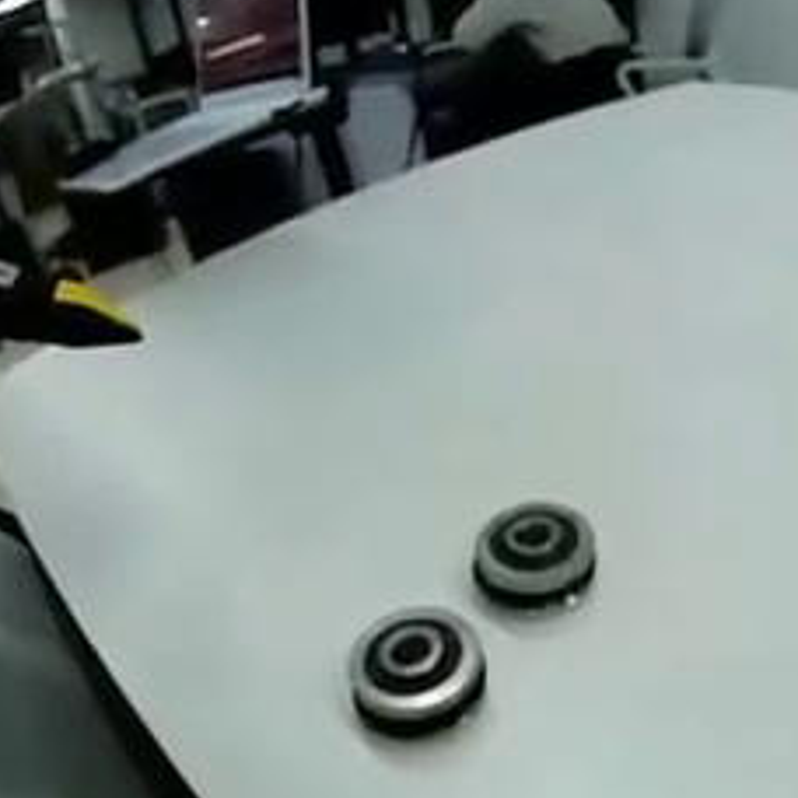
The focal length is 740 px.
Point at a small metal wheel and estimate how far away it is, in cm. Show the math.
Pixel: (414, 666)
Edge pixels: (351, 672), (484, 672)
Size in pixels = 484 − 351 = 133 px
Actual size ≈ 4.1 cm
Distance from the camera = focal length × actual size / size in pixels = 740 × 4.1 / 133 = 22.8 cm
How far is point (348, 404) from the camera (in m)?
0.39
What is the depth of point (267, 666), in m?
0.25
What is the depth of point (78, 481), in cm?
38.1
